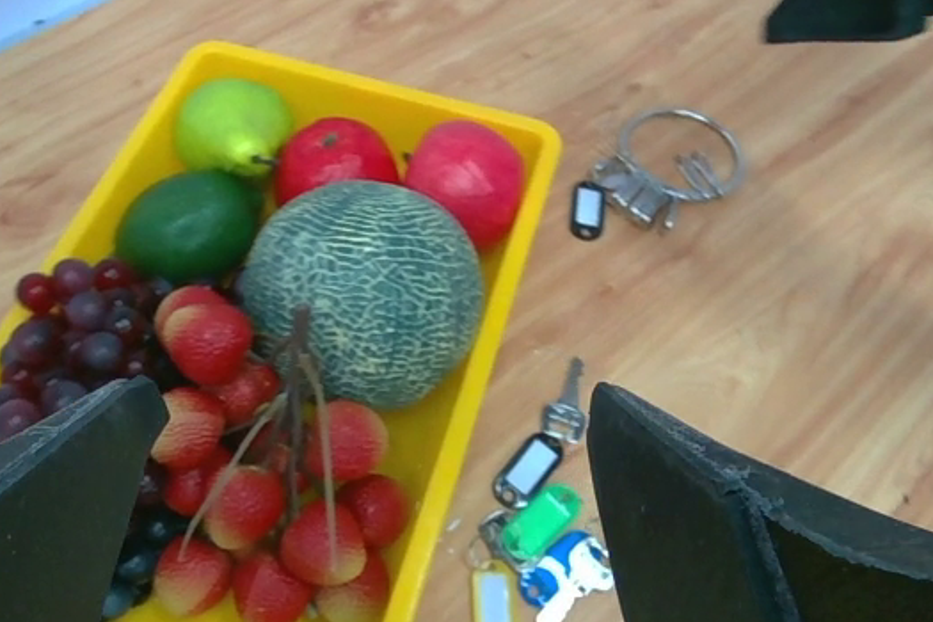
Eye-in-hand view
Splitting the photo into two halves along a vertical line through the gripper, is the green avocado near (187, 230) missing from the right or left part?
right
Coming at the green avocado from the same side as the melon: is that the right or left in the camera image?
right
